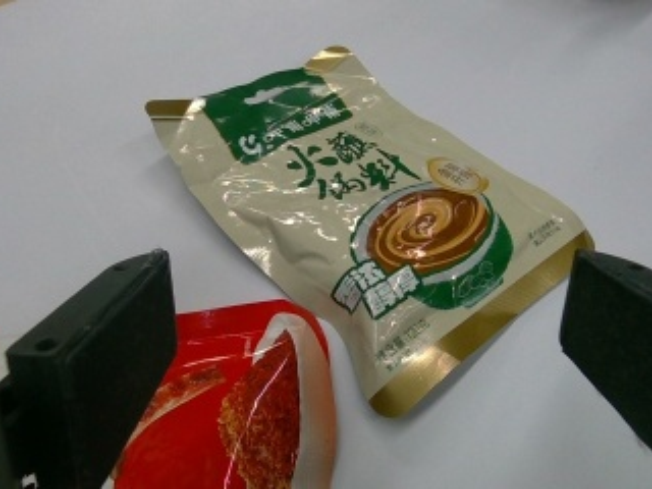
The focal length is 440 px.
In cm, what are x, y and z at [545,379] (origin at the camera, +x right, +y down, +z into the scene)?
(7.7, 4.8, 15.6)

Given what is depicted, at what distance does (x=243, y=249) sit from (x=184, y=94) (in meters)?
0.127

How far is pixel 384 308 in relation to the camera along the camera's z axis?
156mm

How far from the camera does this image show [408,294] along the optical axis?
159 mm

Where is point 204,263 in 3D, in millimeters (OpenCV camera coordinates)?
(-52, 8, 187)

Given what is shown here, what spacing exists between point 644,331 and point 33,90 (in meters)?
0.319

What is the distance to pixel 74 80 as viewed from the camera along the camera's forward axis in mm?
270

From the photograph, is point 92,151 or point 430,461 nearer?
point 430,461

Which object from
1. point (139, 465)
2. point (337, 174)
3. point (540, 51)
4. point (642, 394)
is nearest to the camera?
point (642, 394)

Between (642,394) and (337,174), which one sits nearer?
(642,394)

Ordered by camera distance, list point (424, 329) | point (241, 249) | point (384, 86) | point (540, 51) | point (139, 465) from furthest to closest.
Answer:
point (540, 51) > point (384, 86) > point (241, 249) > point (424, 329) > point (139, 465)

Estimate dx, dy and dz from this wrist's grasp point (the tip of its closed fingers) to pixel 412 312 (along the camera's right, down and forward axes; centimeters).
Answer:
(2.2, 1.7, 4.3)

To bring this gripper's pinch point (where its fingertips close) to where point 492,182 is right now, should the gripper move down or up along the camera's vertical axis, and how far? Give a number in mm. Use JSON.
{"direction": "up", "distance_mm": 36}

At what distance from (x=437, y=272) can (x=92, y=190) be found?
16.7 cm

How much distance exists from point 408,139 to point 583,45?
0.159 meters

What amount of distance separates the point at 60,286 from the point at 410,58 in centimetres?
23.4

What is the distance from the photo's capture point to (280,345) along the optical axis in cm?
15.0

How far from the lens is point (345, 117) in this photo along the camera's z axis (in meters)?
0.239

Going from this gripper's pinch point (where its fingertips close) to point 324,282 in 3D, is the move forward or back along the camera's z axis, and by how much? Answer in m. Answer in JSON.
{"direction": "forward", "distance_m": 0.054}

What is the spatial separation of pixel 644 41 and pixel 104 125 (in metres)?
0.340

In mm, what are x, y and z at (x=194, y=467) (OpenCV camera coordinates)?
(-38, 64, 126)

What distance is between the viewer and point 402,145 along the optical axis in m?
0.219

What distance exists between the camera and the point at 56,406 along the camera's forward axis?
0.060 meters

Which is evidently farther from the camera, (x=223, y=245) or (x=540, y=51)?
(x=540, y=51)

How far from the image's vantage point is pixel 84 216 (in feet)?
0.668

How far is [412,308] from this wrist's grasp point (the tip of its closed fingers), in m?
0.052

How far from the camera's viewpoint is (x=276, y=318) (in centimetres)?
15.7
